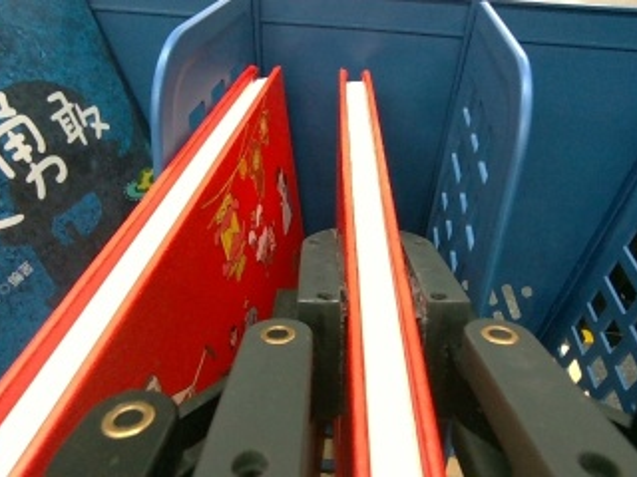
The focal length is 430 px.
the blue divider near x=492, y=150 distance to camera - 4.4 inches.
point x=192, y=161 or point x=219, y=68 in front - Point x=192, y=161.
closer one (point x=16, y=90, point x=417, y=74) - Point x=16, y=90.
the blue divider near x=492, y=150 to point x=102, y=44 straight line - 6.2 inches.
